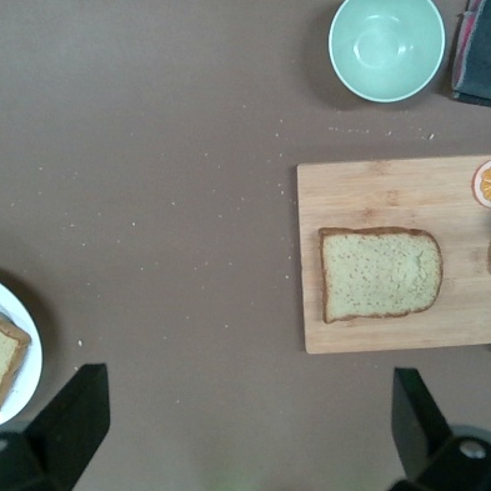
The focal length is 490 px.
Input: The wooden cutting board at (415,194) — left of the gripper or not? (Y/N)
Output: N
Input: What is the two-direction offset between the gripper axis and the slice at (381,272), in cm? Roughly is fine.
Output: Right 13 centimetres, down 7 centimetres
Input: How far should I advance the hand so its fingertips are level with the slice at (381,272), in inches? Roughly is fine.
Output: 16 inches
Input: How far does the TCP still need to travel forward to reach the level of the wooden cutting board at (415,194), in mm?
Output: 404 millimetres
